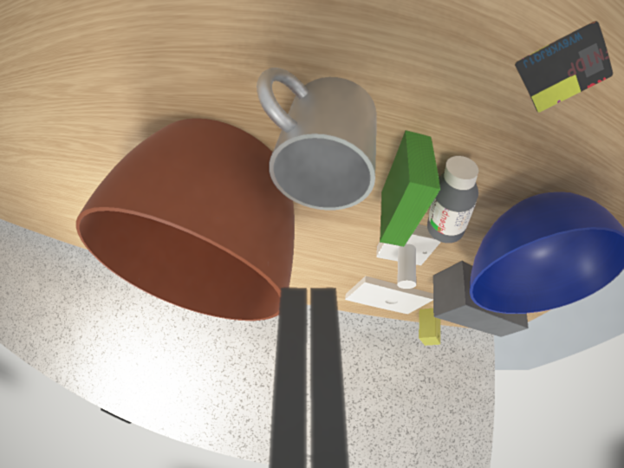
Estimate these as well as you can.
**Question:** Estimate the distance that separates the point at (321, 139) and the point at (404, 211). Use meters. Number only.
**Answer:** 0.098

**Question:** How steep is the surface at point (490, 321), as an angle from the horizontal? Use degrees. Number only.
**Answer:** 0

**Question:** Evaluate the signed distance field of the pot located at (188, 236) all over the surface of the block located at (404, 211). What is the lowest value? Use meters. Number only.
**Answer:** 0.082

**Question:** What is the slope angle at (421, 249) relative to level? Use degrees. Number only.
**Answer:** 3

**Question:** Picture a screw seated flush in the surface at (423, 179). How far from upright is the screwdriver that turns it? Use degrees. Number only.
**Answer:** 90

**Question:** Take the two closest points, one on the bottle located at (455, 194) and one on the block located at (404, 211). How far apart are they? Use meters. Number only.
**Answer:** 0.016

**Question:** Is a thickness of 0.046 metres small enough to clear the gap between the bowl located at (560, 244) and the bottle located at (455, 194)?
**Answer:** No

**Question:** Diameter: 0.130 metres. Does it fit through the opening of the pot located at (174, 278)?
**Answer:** Yes

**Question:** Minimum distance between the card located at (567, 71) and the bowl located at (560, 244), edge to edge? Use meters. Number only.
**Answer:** 0.081

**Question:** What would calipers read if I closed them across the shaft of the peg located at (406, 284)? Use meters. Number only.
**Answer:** 0.022

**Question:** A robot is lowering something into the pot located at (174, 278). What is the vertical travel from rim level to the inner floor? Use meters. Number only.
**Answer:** 0.122

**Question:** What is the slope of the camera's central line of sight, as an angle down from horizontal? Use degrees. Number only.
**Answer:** 33

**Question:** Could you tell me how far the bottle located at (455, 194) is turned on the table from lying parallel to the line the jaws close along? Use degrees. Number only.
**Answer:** 79

